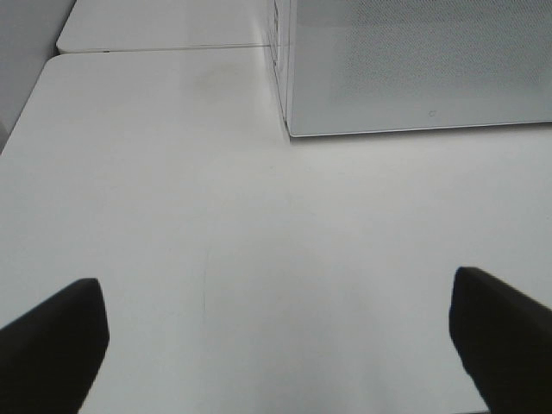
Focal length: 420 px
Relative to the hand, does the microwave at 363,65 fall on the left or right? right
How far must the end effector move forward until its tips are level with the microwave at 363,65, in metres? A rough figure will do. 0.38 metres
